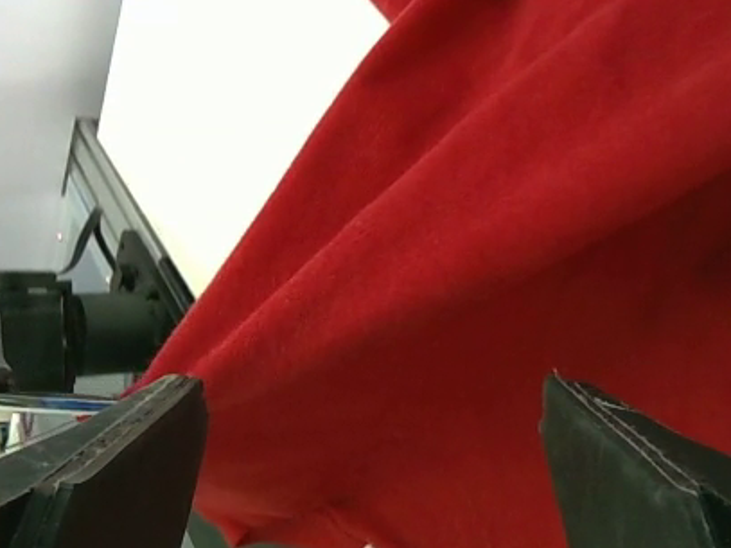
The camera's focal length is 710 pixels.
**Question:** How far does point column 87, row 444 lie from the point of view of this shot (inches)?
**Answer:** 4.0in

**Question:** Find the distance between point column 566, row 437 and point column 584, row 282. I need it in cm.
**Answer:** 11.5cm

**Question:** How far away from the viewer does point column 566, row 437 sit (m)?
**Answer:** 0.138m

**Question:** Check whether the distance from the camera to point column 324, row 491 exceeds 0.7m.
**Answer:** nope

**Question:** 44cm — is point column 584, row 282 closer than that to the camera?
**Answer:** yep

